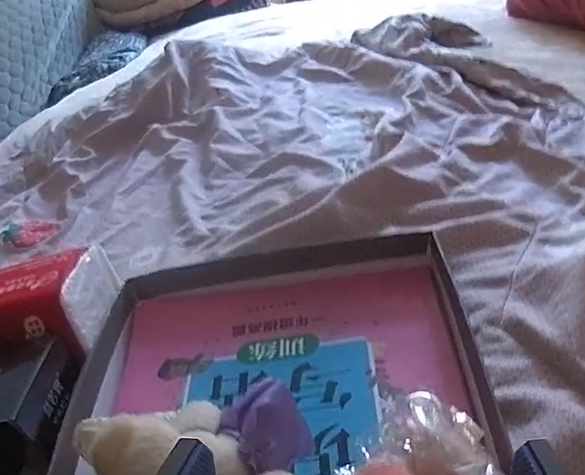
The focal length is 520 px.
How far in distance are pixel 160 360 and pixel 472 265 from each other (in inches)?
8.81

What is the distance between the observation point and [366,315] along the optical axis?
329 mm

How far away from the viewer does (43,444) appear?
0.252 m

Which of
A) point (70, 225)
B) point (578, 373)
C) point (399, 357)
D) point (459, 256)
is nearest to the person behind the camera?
point (578, 373)

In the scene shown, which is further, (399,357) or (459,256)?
(459,256)

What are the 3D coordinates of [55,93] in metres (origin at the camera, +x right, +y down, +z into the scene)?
(-0.696, -0.432, 1.380)

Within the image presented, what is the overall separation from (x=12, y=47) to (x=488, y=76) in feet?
4.100

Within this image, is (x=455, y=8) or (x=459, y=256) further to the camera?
(x=455, y=8)

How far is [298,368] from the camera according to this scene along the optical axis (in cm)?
30.4

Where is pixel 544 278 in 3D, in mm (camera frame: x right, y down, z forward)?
(156, 23, 298)

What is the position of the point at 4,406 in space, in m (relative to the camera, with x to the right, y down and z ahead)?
(-0.164, 0.086, 0.250)

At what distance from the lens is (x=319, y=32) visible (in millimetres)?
1176

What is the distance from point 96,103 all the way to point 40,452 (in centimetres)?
68.8

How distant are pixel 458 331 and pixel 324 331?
0.084 metres

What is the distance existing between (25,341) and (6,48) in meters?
1.260

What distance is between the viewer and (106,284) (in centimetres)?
35.5

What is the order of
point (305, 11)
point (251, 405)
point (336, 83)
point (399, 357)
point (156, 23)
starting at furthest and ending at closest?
point (156, 23) > point (305, 11) > point (336, 83) > point (399, 357) > point (251, 405)

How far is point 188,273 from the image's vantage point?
0.372 m

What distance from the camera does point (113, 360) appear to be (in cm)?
33.1

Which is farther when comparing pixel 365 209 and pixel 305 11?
pixel 305 11

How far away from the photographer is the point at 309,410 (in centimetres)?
27.5

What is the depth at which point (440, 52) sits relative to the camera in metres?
0.708

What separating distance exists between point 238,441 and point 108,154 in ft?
1.972
